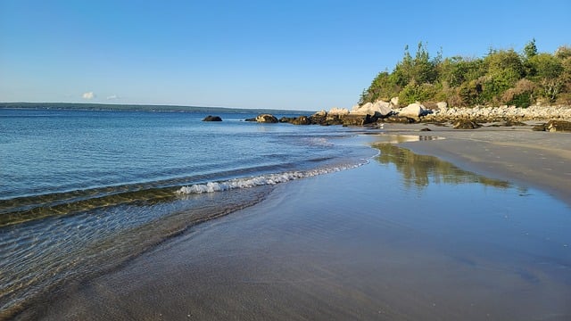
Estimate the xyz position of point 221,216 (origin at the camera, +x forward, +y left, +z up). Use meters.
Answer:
(7.30, 1.25, -1.10)

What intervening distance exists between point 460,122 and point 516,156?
938 inches

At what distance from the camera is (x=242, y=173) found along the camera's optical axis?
1288 cm

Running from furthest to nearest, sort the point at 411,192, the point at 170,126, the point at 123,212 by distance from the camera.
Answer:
1. the point at 170,126
2. the point at 411,192
3. the point at 123,212

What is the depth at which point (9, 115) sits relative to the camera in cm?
7831

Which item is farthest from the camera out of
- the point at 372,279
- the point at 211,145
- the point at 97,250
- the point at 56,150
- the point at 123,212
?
the point at 211,145

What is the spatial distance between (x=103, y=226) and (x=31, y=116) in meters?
87.7

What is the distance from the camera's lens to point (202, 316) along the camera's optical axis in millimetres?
3438

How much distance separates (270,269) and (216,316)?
1.21 metres

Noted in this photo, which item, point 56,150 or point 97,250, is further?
point 56,150

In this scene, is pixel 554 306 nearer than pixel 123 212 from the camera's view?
Yes

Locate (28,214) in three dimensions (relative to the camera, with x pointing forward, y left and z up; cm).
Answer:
(729, 502, -106)

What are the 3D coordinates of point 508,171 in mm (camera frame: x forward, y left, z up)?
(11414, -6832, -342)

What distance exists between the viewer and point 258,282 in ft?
13.7

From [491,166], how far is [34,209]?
13.2 m

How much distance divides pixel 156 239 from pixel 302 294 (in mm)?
3010

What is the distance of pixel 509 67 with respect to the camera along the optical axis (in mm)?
62875

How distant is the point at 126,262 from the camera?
4.90m

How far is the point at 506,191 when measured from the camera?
28.8 ft

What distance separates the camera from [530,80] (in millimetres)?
58375

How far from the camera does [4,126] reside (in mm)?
40719

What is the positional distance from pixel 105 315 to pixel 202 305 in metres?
0.89

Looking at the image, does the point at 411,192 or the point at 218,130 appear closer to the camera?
the point at 411,192
